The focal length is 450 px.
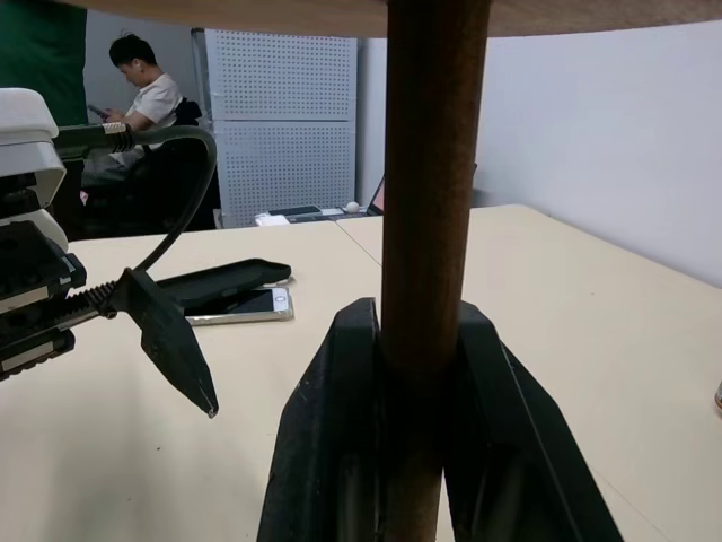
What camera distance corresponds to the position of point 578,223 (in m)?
0.756

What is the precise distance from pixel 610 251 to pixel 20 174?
700 mm

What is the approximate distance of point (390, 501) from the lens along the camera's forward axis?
7.6 centimetres

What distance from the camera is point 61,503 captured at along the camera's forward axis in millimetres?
251

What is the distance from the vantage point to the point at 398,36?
2.37 inches

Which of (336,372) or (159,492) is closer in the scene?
(336,372)

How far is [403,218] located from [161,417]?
307 millimetres

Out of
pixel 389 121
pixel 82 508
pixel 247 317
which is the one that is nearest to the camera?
pixel 389 121

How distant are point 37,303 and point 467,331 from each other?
168mm

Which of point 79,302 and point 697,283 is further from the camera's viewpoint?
point 697,283

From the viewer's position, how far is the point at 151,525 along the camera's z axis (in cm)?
24.1

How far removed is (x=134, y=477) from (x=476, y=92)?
29.7 centimetres

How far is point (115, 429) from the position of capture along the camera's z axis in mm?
300

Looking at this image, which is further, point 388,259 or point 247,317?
point 247,317

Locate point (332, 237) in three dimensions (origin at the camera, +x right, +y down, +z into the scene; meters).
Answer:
(-0.032, -0.049, 0.659)

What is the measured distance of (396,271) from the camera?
0.215ft

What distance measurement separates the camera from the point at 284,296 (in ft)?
1.552

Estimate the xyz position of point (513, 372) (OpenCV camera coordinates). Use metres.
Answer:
(0.024, 0.015, 0.067)

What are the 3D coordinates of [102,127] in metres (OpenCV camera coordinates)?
(-0.098, -0.056, 0.172)

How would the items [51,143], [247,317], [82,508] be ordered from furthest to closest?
1. [247,317]
2. [82,508]
3. [51,143]

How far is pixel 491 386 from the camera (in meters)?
0.064

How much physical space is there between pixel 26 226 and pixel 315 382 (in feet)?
0.491

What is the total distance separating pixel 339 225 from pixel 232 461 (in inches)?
18.78
